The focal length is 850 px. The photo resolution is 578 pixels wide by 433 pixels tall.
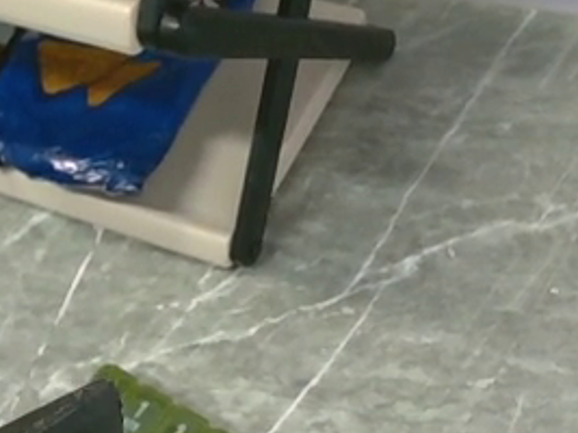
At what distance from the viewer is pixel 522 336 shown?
544 millimetres

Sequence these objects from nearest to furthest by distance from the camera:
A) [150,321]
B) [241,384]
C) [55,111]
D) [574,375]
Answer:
[574,375] → [241,384] → [150,321] → [55,111]

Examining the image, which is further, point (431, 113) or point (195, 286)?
point (431, 113)

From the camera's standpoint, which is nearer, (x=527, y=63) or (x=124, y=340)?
(x=124, y=340)

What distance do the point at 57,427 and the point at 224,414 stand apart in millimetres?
439

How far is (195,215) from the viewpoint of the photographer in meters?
0.61

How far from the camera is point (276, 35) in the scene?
51.8cm

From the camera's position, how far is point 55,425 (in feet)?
0.40

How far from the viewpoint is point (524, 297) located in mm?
561

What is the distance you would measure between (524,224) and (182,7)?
0.29 m

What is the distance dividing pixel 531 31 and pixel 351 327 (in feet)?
1.01

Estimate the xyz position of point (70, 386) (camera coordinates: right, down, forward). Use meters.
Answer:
(-0.145, 0.114, 0.582)

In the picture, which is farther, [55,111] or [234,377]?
[55,111]

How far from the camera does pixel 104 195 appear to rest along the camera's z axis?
2.077 ft

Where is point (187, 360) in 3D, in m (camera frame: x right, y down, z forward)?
(-0.067, 0.097, 0.578)

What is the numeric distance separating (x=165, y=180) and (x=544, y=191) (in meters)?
0.28

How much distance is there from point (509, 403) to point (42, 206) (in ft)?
1.24

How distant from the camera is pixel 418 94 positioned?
26.84 inches

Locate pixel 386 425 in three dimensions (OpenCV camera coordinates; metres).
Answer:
(0.061, 0.132, 0.526)

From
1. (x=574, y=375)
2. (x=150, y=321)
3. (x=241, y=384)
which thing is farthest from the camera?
(x=150, y=321)

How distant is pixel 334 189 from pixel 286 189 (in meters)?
0.04

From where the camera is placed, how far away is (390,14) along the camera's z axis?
29.09 inches

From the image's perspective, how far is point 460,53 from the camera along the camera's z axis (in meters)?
0.70
